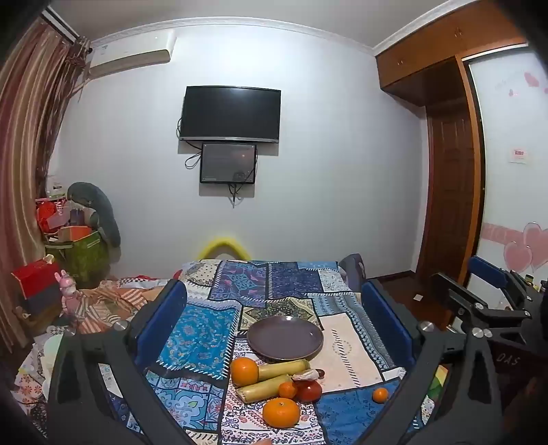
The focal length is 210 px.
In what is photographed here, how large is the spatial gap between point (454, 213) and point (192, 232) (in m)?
2.392

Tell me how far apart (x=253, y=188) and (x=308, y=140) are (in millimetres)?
578

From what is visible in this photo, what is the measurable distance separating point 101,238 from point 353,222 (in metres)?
2.129

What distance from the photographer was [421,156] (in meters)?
1.871

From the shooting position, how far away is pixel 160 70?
1.212 m

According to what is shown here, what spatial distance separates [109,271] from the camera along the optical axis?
138.4 cm

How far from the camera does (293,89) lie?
1.480m

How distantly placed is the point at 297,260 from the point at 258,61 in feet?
5.656

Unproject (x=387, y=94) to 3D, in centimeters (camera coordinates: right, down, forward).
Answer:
(115.5, -129.1, 166.0)

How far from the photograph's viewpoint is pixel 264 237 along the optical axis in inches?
64.67

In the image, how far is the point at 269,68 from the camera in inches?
55.32

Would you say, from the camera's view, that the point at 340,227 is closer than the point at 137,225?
No

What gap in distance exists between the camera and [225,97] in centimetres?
132.7

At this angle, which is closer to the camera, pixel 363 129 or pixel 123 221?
pixel 123 221

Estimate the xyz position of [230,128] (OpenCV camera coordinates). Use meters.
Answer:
(-0.317, -0.653, 1.377)

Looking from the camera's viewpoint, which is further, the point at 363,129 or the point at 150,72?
the point at 363,129

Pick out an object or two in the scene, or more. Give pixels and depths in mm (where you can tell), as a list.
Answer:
- wardrobe [452,171]: 1498 mm
- lone small orange [380,394]
- red tomato [309,391]: 287 mm
- empty purple plate [285,338]: 490 mm

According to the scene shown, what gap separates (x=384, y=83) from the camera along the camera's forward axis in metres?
1.548
